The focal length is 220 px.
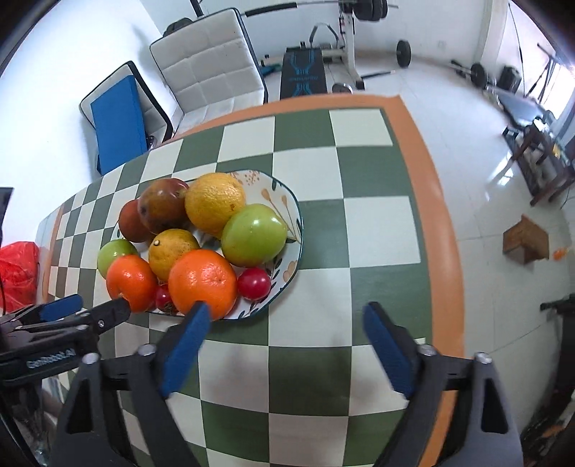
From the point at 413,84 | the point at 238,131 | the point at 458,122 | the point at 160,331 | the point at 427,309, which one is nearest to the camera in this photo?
the point at 427,309

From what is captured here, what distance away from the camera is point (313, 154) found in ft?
0.842

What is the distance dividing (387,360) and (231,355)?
0.172 m

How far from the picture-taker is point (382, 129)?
250mm

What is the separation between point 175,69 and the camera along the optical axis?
625 millimetres

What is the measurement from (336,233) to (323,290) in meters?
0.059

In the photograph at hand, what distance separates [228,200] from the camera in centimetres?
19.4

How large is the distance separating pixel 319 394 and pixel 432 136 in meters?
1.480

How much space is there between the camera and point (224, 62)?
639mm

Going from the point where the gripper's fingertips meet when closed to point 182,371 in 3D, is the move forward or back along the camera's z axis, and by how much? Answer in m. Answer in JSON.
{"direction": "back", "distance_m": 0.056}

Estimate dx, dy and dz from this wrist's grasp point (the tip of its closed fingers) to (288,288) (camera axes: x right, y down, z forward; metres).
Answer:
(0.002, 0.007, 0.086)

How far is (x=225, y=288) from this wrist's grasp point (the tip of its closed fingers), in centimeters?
6.5

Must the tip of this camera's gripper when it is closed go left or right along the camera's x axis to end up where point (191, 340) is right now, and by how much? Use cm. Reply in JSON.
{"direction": "left", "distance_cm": 4.4}

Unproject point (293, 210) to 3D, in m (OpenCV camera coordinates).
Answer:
(0.007, -0.032, 0.209)

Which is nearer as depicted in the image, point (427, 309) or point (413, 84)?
point (427, 309)

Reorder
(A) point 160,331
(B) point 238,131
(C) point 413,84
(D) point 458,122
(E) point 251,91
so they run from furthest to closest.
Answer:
1. (C) point 413,84
2. (D) point 458,122
3. (E) point 251,91
4. (B) point 238,131
5. (A) point 160,331

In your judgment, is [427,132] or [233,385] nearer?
[233,385]

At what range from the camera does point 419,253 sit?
19.8cm

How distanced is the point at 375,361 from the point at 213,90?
3.465 ft

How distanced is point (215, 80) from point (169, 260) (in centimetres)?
90.6

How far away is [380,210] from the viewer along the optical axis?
0.219m

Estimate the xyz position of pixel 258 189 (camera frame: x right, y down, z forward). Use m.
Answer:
(-0.030, -0.059, 0.234)

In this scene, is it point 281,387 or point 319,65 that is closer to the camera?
point 281,387

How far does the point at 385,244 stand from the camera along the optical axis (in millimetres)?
208

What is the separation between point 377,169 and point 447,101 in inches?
70.17

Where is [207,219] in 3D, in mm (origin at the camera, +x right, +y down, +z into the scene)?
(-72, -23, 196)

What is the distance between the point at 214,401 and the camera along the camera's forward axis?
0.191m
